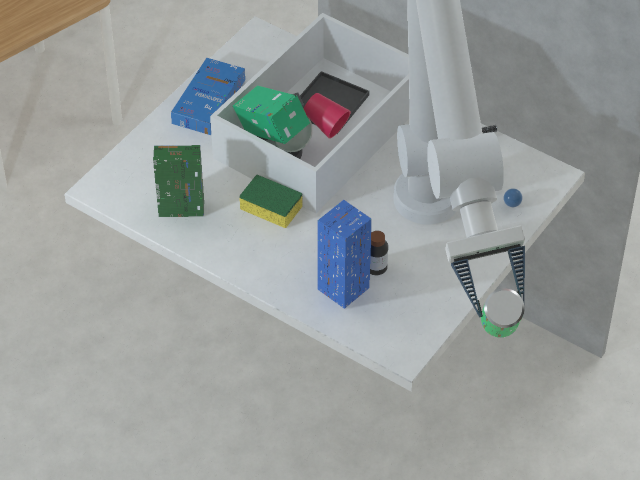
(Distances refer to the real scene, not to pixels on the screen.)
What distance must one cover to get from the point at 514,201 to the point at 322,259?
1.448 ft

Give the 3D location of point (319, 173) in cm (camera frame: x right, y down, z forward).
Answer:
(-0.1, -12.9, 354.4)

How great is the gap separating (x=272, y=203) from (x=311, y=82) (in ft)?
1.234

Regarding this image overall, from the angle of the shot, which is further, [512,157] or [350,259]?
[512,157]

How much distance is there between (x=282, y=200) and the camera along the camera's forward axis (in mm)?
3587

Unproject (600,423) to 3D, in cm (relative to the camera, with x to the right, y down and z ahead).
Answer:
(67.2, 44.0, 436.7)

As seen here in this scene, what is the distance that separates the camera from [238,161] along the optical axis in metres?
3.669

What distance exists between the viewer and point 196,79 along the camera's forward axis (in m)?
3.820

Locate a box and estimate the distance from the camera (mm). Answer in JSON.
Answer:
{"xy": [344, 253], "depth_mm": 3337}

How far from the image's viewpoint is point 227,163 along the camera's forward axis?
3698 millimetres

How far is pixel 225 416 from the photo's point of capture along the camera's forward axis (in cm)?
438.1

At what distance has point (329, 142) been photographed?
3.743 meters

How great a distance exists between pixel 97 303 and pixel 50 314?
0.121 meters

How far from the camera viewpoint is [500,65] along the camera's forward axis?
403.3 cm

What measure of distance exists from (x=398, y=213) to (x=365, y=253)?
0.244 m

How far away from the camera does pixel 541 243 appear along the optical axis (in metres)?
4.347

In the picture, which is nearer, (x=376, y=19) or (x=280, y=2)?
(x=376, y=19)

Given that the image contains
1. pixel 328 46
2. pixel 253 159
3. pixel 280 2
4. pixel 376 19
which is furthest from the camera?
pixel 280 2
